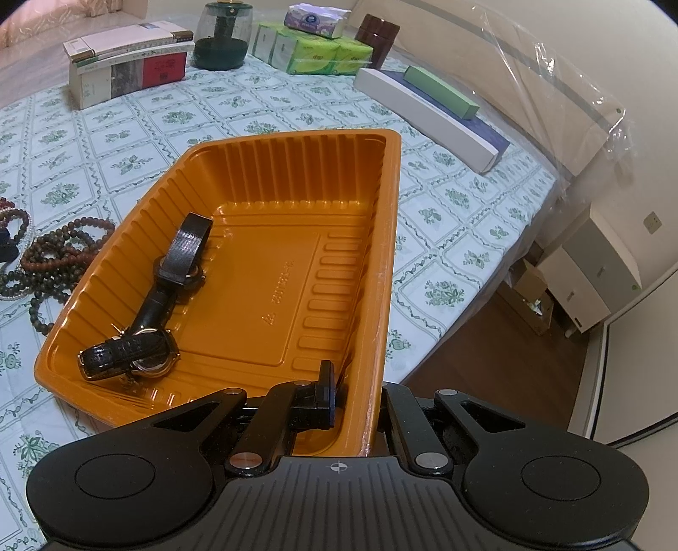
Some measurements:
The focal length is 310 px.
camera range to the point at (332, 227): 264 millimeters
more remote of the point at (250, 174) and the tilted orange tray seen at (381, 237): the point at (250, 174)
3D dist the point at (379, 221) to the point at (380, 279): 37 millimeters
